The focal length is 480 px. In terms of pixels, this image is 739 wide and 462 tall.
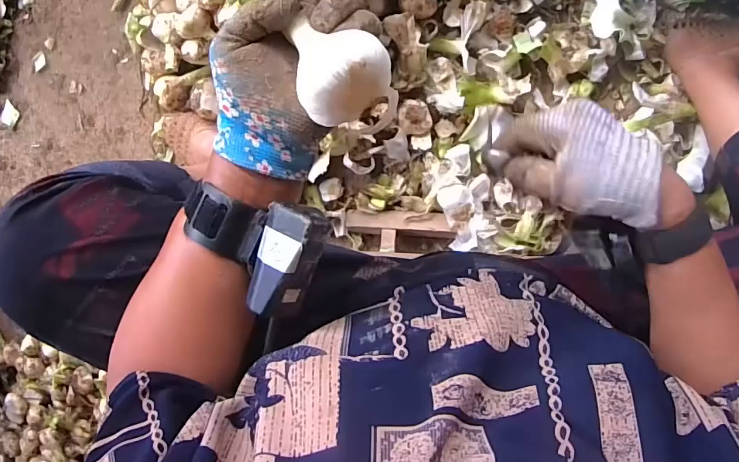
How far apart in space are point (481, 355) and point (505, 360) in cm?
2.0

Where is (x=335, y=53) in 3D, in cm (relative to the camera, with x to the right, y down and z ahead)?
(-1.8, -9.1, 23.4)

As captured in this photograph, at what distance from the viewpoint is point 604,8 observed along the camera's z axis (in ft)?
1.745

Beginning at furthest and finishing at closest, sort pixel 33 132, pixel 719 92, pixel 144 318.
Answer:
pixel 33 132, pixel 719 92, pixel 144 318

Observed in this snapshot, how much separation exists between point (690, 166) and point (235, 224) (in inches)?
23.86

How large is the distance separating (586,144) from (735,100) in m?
0.404

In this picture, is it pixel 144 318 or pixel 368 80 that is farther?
pixel 144 318

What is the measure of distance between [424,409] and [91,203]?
262 millimetres

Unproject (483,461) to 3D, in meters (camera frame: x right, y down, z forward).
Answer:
(0.052, 0.109, 0.199)

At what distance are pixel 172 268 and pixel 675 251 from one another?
32.8 cm

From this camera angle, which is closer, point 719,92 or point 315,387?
point 315,387

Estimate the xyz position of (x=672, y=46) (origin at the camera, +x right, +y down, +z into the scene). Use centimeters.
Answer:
(43.0, -24.3, 53.2)

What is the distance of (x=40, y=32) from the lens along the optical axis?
647mm

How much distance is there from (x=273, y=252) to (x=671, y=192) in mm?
257

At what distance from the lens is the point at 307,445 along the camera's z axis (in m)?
0.217

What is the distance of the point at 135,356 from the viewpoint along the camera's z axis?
11.23 inches

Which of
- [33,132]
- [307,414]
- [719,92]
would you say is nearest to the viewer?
[307,414]

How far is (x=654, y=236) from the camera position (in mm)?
284

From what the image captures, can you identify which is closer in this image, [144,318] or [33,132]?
[144,318]

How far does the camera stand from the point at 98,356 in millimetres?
312

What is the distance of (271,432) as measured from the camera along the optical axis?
8.82 inches

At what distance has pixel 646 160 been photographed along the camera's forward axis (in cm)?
26.9

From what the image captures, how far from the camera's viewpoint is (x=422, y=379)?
0.823 feet
